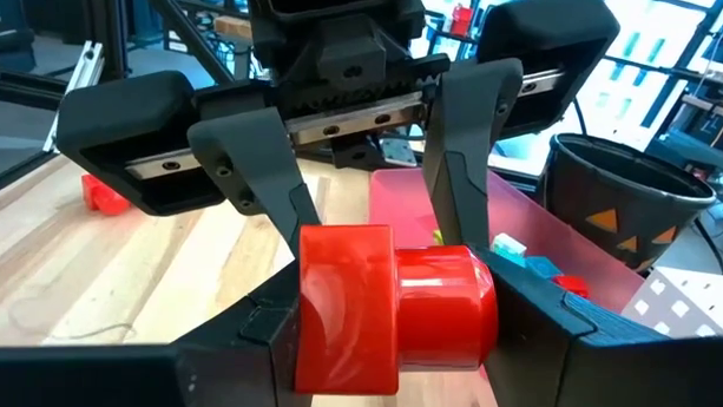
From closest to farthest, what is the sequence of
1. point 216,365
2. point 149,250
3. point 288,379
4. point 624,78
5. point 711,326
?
point 216,365
point 288,379
point 711,326
point 149,250
point 624,78

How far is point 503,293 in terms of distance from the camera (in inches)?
3.14

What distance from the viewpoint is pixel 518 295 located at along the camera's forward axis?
0.074m

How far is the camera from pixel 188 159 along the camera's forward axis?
0.141m

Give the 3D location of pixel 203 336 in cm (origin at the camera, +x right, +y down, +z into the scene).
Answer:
(-2.4, 2.1, 6.0)

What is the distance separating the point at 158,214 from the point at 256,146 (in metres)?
0.071

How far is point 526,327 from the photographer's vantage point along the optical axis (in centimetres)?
7.1

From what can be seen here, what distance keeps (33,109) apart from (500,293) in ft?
2.247

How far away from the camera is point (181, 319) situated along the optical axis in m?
0.295

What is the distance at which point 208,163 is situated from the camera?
0.409 ft

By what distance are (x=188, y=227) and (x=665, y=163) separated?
0.570 meters

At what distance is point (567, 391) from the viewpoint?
0.060 metres

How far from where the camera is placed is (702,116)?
293.0 centimetres

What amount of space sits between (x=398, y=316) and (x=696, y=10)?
4554mm

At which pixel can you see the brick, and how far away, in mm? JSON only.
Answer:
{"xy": [390, 308], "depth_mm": 73}

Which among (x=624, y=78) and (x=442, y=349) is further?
(x=624, y=78)

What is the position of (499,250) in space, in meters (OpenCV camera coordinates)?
(0.152, 0.052, 0.424)

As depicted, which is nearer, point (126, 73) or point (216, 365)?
point (216, 365)
